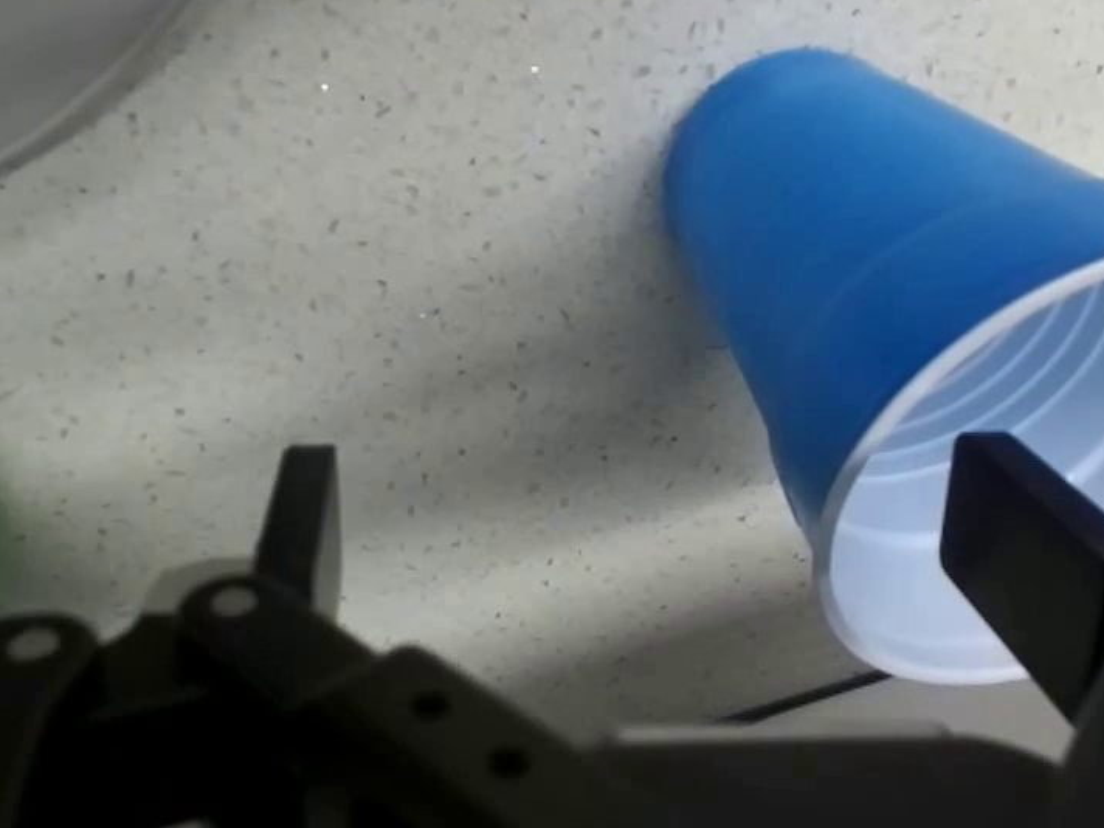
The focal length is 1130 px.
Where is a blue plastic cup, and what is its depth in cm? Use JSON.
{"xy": [960, 289], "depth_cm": 16.2}
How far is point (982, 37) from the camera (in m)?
0.264
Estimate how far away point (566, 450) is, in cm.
31.3
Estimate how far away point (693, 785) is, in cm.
8.8
